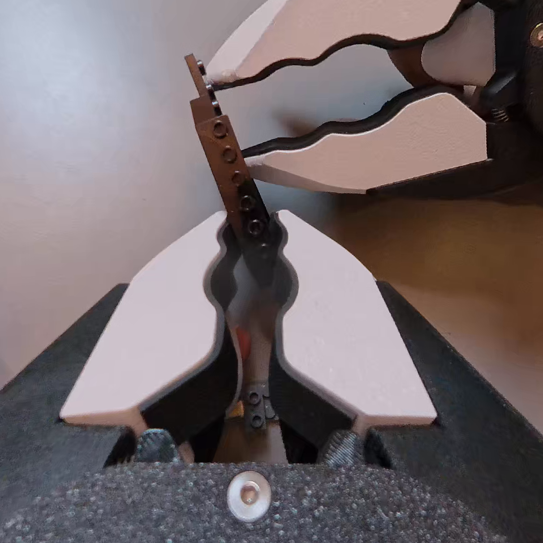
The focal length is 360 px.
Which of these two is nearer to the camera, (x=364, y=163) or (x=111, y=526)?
(x=111, y=526)

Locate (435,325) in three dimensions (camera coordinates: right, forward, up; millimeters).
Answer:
(82, 187, -26)

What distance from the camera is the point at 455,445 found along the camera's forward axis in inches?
2.47

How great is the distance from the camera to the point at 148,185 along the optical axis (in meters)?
0.157

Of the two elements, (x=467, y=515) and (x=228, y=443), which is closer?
(x=467, y=515)

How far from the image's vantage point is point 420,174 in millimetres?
129

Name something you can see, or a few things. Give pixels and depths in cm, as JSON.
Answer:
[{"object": "black brick assembly", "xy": [226, 143], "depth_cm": 11.2}, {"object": "grey table", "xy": [35, 143], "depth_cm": 14.6}]

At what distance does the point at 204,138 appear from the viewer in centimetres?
11.1

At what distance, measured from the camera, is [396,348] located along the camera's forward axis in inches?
3.10

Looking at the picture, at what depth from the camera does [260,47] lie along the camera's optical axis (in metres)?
0.113

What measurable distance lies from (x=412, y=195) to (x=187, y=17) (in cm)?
14.9

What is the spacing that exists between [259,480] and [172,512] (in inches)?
0.48

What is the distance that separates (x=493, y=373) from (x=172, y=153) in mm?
192

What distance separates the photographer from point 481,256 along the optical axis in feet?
0.667

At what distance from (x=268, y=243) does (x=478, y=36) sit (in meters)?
0.099

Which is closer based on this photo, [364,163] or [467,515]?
[467,515]

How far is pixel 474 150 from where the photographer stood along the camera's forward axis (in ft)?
0.405

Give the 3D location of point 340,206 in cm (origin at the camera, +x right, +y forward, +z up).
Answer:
(3.5, 18.4, 3.4)
